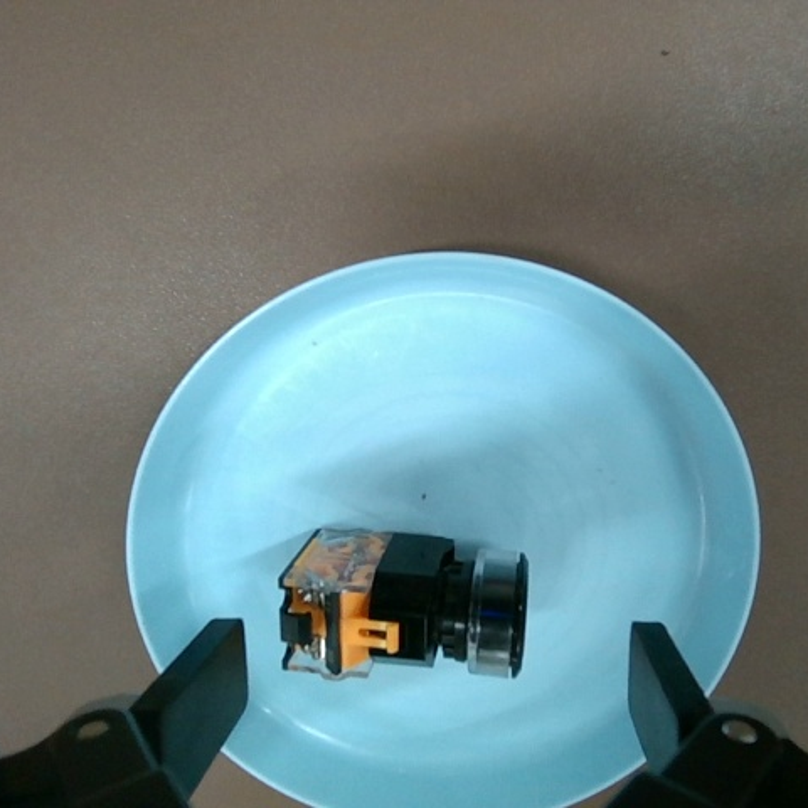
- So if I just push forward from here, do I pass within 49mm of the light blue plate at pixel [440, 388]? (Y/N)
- N.
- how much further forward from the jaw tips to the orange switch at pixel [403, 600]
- Approximately 9mm.
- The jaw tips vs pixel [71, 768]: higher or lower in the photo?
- Higher.
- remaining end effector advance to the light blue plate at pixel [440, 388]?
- Approximately 34mm.
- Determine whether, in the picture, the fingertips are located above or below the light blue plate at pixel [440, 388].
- Below.
